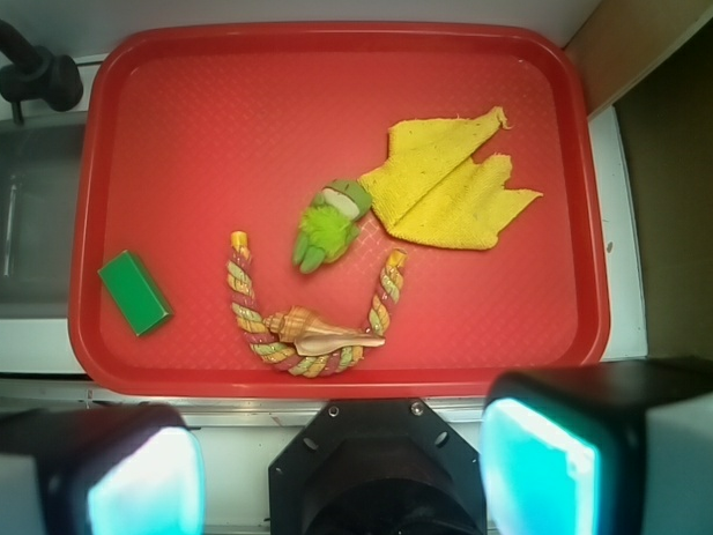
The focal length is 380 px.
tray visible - True.
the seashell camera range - 0.264 meters.
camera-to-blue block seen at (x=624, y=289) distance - Not in this picture.
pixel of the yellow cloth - (x=448, y=187)
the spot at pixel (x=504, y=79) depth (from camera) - 0.319 meters.
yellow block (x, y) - Not in frame.
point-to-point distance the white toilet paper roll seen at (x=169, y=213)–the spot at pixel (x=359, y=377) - Not found.
